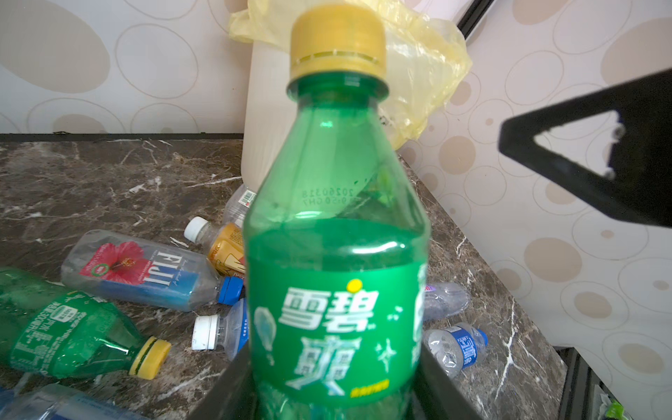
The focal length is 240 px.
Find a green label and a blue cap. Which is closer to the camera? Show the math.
Green label: pixel (337, 326), depth ≈ 5.3 cm
Blue cap: pixel (232, 287), depth ≈ 27.5 cm
Comparison: 5.3 < 27.5
Closer: green label
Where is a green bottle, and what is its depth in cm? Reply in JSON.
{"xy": [66, 334], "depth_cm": 18.7}
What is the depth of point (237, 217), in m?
0.32
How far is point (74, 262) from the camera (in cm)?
22.2
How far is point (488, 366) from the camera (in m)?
0.43
